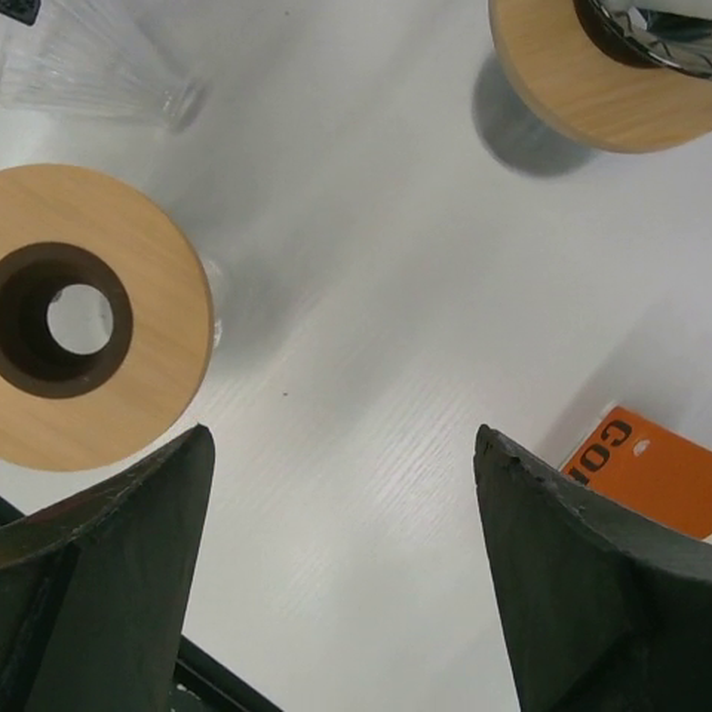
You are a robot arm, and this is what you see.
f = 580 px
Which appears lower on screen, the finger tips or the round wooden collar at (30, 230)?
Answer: the finger tips
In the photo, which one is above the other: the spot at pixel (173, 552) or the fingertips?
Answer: the fingertips
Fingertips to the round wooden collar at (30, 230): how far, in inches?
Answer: 6.2
